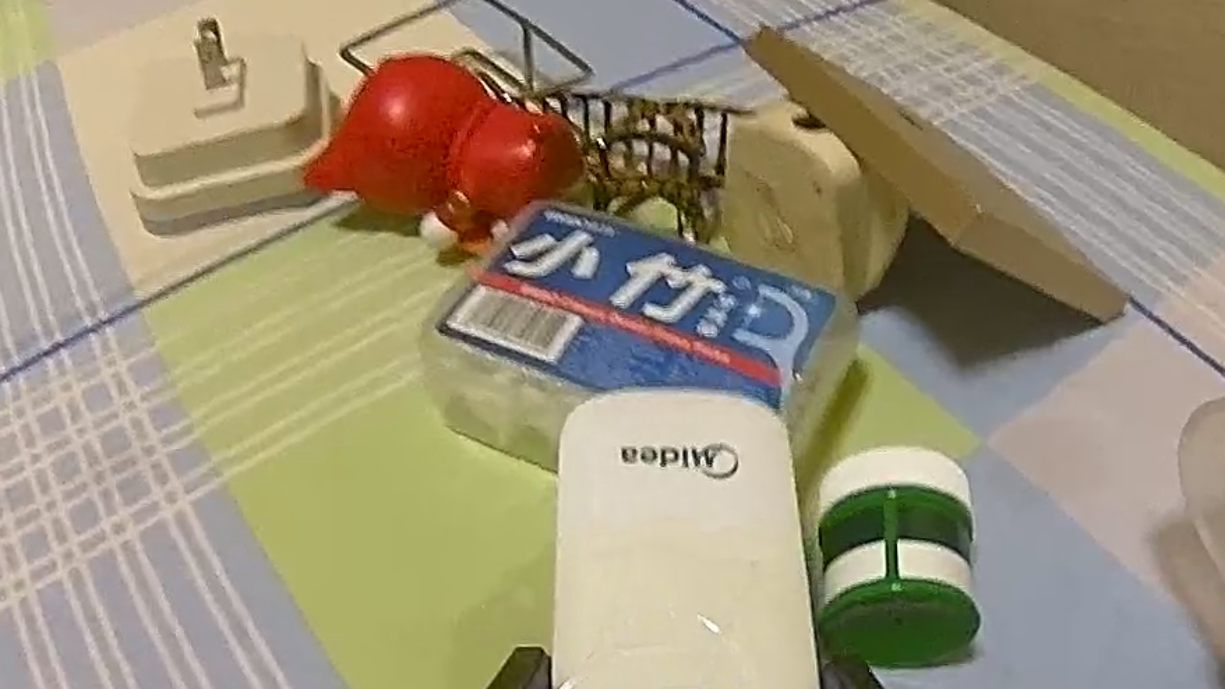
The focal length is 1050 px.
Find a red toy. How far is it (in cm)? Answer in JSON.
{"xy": [429, 148], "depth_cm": 26.1}
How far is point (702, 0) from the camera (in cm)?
37.7
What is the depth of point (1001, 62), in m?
0.36
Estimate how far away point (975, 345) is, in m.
0.26
